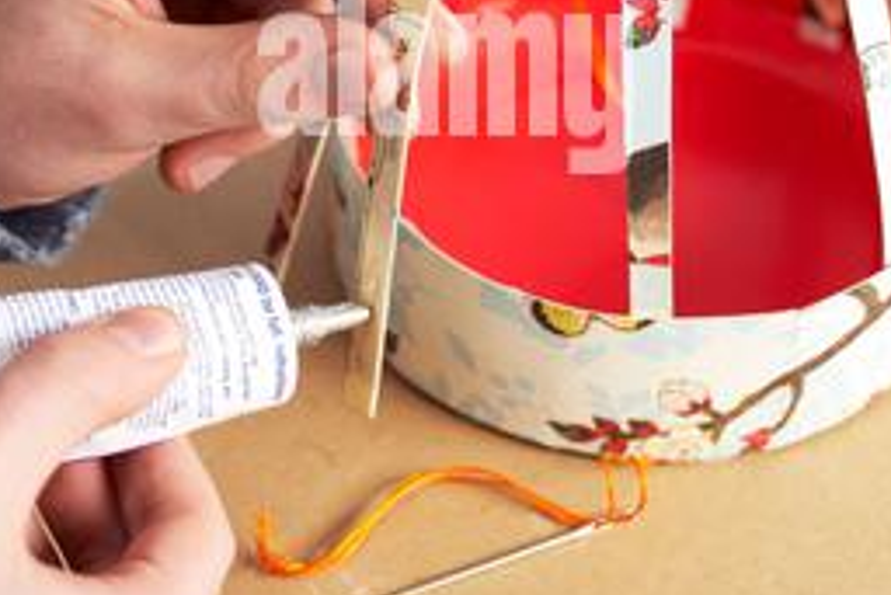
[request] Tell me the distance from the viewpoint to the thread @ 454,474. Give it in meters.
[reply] 0.829
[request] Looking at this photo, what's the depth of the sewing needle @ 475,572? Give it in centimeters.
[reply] 80.4
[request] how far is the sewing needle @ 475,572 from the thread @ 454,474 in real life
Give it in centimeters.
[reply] 3.3
